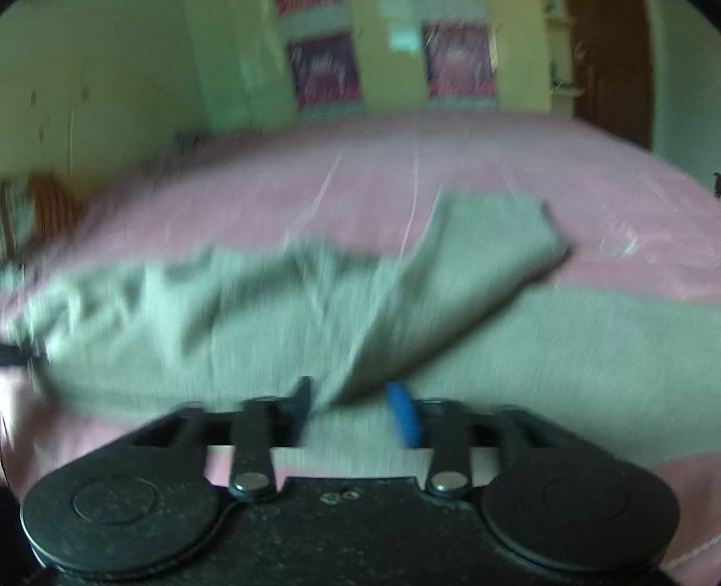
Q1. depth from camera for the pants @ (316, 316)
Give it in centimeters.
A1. Roughly 28.8cm.

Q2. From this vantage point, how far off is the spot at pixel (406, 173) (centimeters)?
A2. Roughly 56.6cm.

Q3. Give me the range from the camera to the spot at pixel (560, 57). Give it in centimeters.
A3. Roughly 149.3cm.

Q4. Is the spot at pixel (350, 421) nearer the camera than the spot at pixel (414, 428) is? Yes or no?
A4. No.

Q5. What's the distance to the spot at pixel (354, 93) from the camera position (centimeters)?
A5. Roughly 163.8cm.

